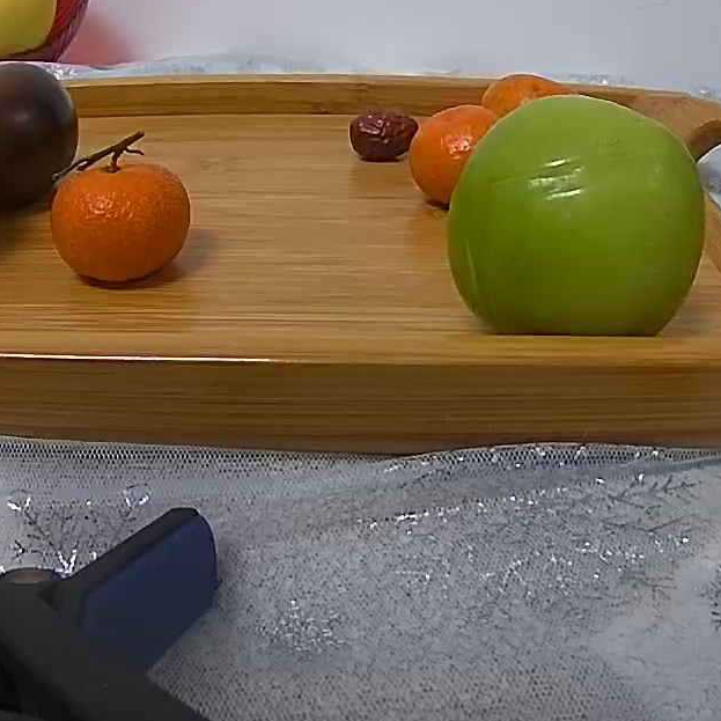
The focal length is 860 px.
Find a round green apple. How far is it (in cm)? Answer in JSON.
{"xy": [576, 205], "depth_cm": 17.4}
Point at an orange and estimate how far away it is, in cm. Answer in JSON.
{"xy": [435, 157], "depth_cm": 27.8}
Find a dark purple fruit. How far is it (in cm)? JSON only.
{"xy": [17, 116], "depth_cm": 25.1}
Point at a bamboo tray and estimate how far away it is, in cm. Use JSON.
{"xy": [307, 367], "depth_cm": 16.4}
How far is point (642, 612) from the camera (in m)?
0.149
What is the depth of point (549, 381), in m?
0.171
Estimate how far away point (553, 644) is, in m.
0.142
